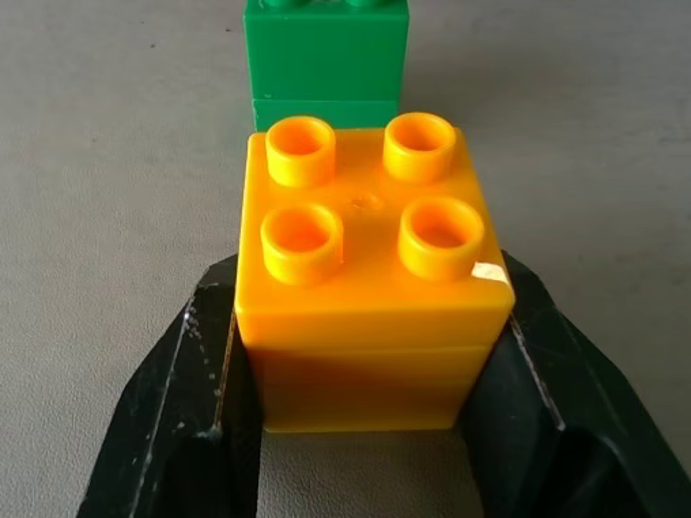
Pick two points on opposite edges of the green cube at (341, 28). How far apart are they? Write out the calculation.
Physical size ≈ 3.1 cm
Edges: (245, 31), (407, 27)
Apparent size = √((407 - 245)² + (31 - 27)²) = 162 px
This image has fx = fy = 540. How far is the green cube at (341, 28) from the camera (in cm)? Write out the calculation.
Distance = focal length × physical size / apparent size = 540 × 3.1 / 162 = 10.3 cm
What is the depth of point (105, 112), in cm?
14.5
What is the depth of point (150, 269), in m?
0.109
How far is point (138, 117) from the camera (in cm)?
14.3
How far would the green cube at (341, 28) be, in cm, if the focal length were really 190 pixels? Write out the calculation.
Distance = focal length × physical size / apparent size = 190 × 3.1 / 162 = 3.6 cm
